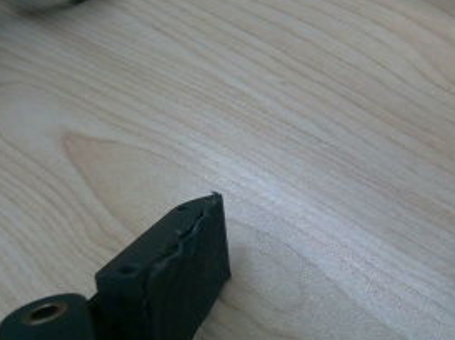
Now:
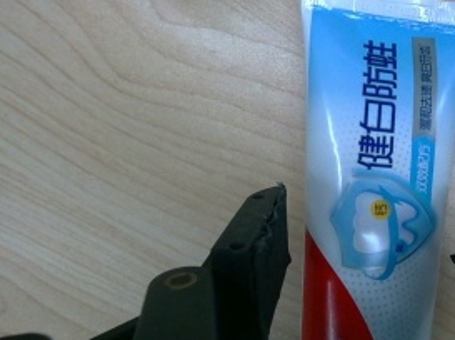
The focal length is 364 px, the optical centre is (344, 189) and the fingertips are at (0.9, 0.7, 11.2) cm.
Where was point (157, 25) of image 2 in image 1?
out of view
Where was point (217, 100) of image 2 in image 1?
out of view
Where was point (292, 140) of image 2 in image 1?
out of view
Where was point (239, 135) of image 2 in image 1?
out of view
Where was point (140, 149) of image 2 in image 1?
out of view
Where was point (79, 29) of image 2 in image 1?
[414, 50]
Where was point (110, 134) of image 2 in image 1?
[445, 126]
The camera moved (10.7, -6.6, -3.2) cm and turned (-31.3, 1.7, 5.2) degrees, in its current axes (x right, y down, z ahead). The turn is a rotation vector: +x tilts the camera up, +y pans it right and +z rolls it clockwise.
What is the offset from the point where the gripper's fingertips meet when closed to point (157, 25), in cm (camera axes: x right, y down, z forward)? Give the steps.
Match in image 1: out of view, so can't triangulate
Depth by eye ≈ 12.4 cm
Right of the camera = (x - centre x) * depth / focal length = (157 - 344) * 12.4 / 364 = -6.4 cm
Down from the camera = (y - centre y) * depth / focal length = (25 - 189) * 12.4 / 364 = -5.6 cm
Offset = (right, down, depth) - fingertips = (-6.4, -5.6, 12.4) - (0.9, 0.7, 11.2) = (-7.3, -6.3, 1.2) cm
If I closed now, would that point be between the fingertips? no
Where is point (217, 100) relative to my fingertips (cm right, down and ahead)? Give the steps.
Match in image 1: out of view, so can't triangulate
Depth by eye ≈ 12.5 cm
Right of the camera = (x - centre x) * depth / focal length = (217 - 344) * 12.5 / 364 = -4.4 cm
Down from the camera = (y - centre y) * depth / focal length = (100 - 189) * 12.5 / 364 = -3.1 cm
Offset = (right, down, depth) - fingertips = (-4.4, -3.1, 12.5) - (0.9, 0.7, 11.2) = (-5.3, -3.8, 1.3) cm
If I closed now, would that point be between the fingertips? no
